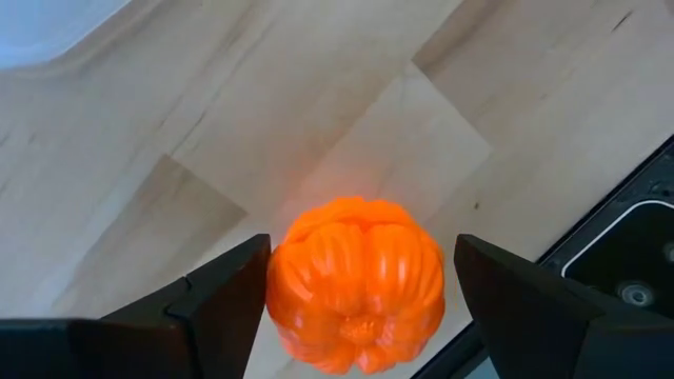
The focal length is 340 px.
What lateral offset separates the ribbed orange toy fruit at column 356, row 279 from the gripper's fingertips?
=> Left: 0.6cm.
